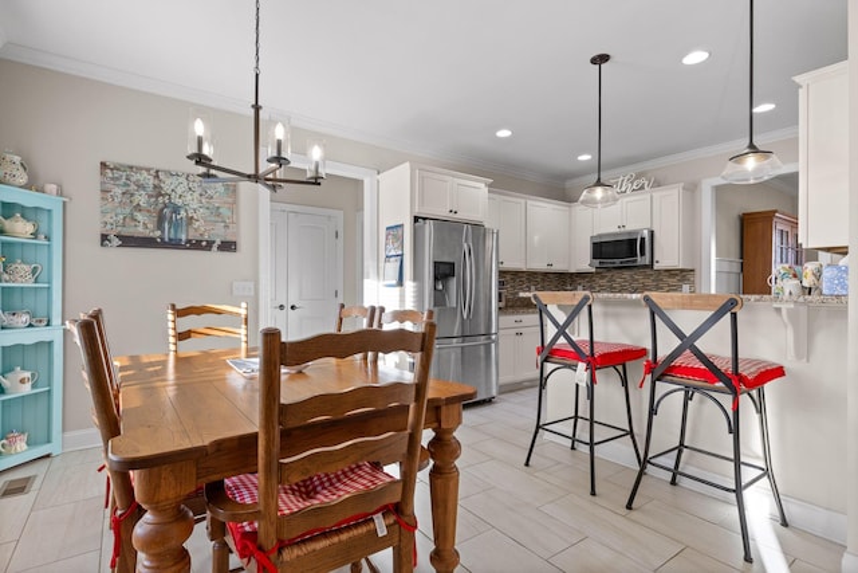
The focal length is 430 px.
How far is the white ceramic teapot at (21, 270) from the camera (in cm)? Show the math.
Opposite edges: (0, 271), (41, 272)
Actual size ≈ 25.6 cm
Apparent size = √((41 − 0)² + (272 − 271)²) = 41 px
Distance = focal length × actual size ÷ apparent size = 430 × 25.6 ÷ 41 = 268.5 cm
